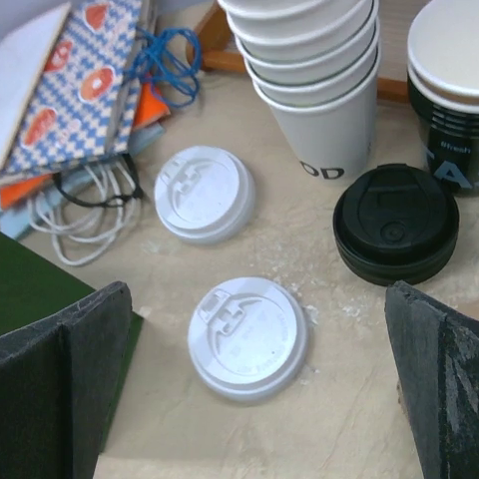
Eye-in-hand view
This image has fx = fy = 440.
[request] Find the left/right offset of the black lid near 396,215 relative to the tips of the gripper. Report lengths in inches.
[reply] 3.7 right
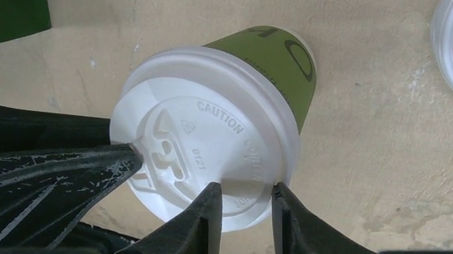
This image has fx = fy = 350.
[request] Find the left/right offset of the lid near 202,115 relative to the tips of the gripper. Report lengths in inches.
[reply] 0.7 left
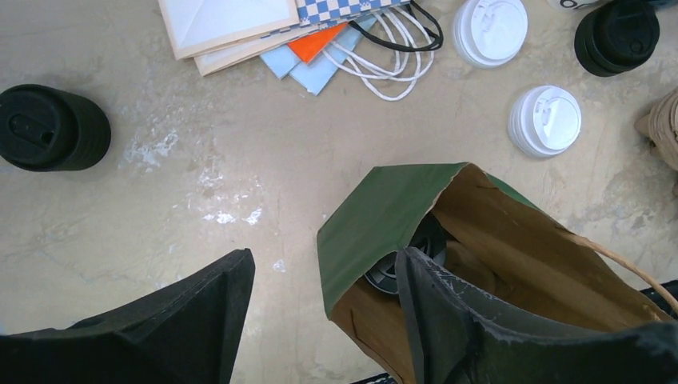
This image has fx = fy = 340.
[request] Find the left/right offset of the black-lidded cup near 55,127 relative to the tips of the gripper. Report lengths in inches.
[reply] 11.0 left
